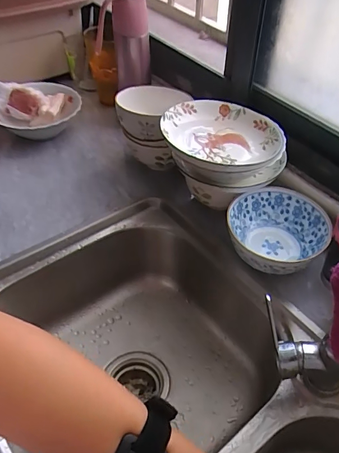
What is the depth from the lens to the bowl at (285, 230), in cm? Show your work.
Edge pixels: (227, 228), (332, 228)
Physical size across the view: about 15.6 cm
Size in pixels = 332 - 227 = 105 px
Focal length: about 390 px
Depth = focal length * physical size / size in pixels = 390 * 15.6 / 105 = 57.9 cm
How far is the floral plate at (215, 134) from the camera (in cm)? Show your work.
Edge pixels: (160, 121), (286, 144)
Physical size across the view: about 18.9 cm
Size in pixels = sqrt((286 - 160)^2 + (144 - 121)^2) = 128 px
Depth = focal length * physical size / size in pixels = 390 * 18.9 / 128 = 57.6 cm
